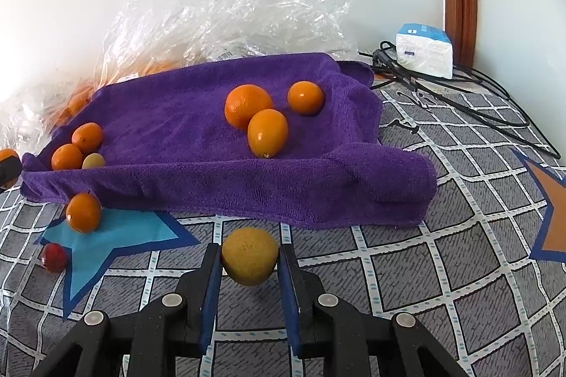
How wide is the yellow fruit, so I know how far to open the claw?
0.024 meters.

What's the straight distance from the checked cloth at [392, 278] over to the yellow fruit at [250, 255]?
0.079 meters.

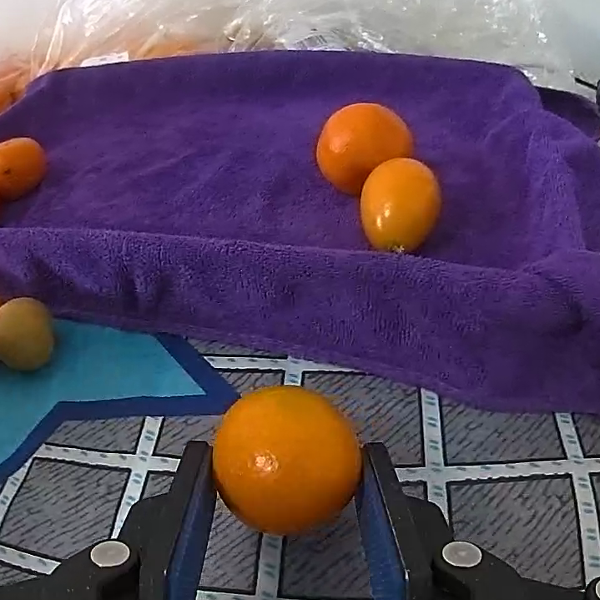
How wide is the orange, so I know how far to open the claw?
0.033 meters.

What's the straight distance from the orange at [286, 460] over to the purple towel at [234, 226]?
0.137 meters.

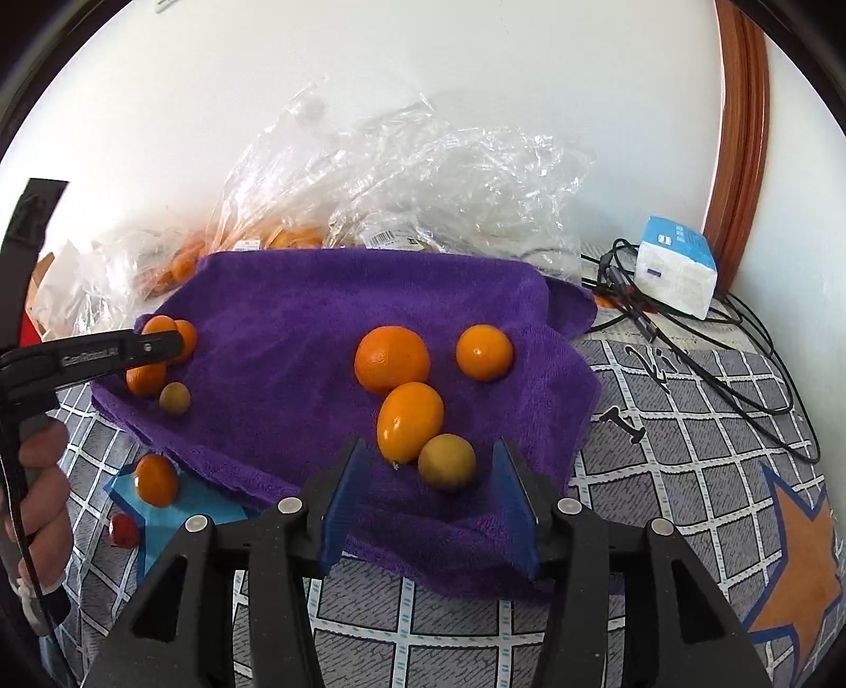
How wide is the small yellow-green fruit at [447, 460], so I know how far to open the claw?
0.027 meters.

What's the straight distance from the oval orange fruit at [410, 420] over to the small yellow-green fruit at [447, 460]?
0.026 meters.

